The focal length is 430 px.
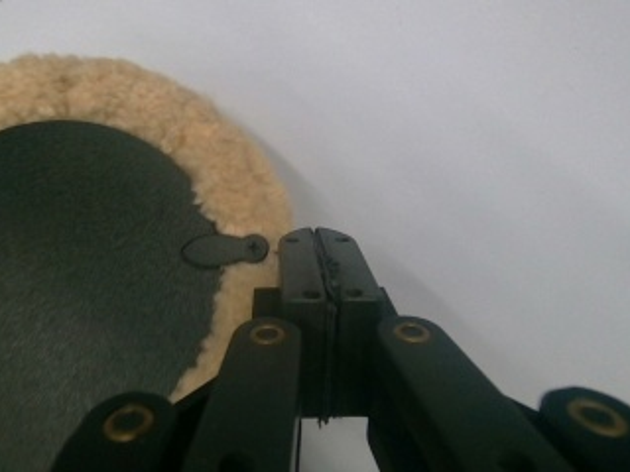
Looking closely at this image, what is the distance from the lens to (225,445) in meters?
0.05

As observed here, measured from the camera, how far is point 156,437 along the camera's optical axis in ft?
0.17

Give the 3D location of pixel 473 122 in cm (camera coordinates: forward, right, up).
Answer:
(15.7, 5.6, 4.0)

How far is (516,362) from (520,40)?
4.67 inches

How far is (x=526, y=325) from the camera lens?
0.463 feet

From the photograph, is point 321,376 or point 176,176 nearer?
point 321,376

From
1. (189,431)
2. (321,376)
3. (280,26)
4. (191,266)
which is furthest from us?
(280,26)

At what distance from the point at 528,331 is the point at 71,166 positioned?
15.7cm

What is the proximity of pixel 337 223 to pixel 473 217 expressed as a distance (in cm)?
4.6

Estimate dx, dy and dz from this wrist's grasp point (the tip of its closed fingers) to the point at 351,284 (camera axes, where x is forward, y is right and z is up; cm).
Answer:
(-2.8, 0.8, -0.3)

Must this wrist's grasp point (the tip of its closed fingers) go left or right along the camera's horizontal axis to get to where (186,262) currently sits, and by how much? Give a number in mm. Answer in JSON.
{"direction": "left", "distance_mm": 38}

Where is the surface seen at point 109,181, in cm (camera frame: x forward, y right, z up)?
(13.5, -6.8, 1.8)

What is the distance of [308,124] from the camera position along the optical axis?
0.15m

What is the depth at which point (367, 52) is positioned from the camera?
160mm

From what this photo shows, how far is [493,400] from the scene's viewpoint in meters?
0.06

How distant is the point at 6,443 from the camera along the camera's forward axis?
100 mm

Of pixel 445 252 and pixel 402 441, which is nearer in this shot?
pixel 402 441

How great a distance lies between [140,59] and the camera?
148 millimetres

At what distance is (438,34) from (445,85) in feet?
0.07

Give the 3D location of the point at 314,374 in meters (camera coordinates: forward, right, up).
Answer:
(0.081, 0.000, -0.026)

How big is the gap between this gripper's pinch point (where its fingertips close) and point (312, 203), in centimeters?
3.4

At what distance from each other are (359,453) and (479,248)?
0.07m

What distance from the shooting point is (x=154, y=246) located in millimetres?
129

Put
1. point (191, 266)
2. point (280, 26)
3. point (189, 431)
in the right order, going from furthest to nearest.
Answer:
point (280, 26), point (191, 266), point (189, 431)

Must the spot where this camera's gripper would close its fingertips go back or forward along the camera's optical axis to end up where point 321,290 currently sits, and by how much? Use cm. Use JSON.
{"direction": "back", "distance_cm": 2.9}

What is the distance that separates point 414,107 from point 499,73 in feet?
0.12

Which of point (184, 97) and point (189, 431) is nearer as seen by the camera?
point (189, 431)
